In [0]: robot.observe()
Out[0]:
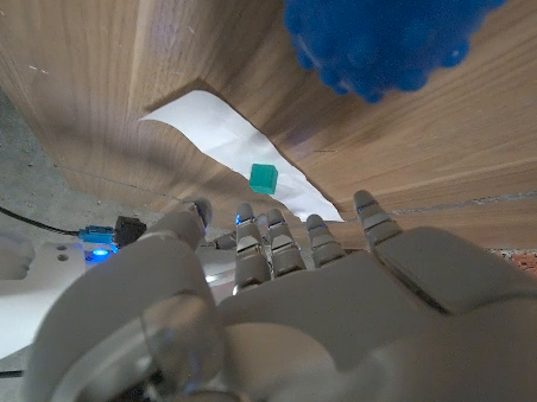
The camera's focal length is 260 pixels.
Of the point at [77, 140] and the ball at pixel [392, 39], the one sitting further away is the point at [77, 140].
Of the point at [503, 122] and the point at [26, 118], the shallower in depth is the point at [503, 122].
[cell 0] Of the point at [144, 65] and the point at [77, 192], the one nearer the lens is the point at [144, 65].
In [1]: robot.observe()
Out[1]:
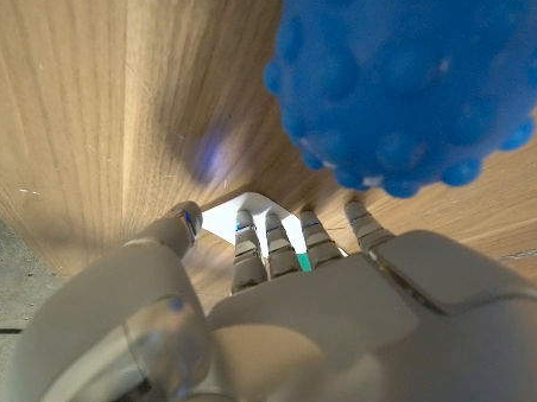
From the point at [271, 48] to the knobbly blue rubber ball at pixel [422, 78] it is 2.7 inches.
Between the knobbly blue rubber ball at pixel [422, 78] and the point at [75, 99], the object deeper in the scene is the point at [75, 99].
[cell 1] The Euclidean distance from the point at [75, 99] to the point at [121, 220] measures 5.5 inches.
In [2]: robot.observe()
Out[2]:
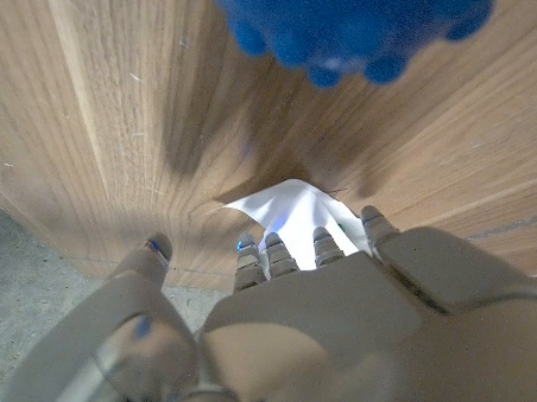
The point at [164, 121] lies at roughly 5.6 inches from the camera.
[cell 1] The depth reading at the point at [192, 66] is 4.1 inches.
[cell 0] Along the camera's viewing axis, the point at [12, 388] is 22.8 inches out.
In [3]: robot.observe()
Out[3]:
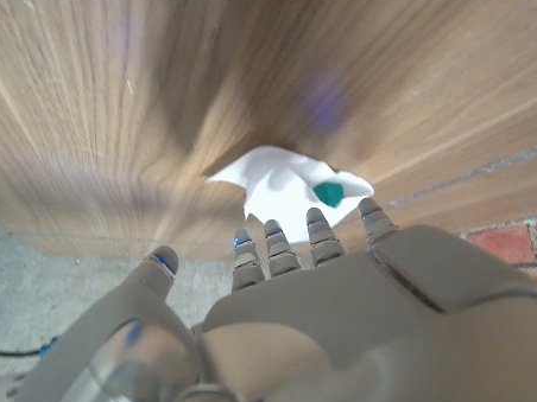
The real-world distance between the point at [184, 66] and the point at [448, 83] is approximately 5.5 inches.
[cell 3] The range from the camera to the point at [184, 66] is 5.1 inches.
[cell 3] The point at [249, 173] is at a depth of 9.2 inches.
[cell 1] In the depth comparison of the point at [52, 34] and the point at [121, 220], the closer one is the point at [52, 34].
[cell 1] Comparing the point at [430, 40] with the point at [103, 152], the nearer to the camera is the point at [430, 40].
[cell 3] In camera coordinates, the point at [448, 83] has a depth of 6.0 inches.
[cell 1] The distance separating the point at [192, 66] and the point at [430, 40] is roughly 3.4 inches.
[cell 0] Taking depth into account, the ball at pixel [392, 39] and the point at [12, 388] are 36.6 inches apart.
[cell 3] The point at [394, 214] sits 15.5 inches from the camera.
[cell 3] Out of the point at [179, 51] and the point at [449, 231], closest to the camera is the point at [179, 51].
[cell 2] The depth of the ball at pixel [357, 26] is 1.4 inches.
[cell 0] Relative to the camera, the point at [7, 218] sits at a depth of 25.5 inches.
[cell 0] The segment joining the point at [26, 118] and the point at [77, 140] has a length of 2.1 inches.
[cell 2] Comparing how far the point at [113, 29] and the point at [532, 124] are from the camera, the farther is the point at [532, 124].
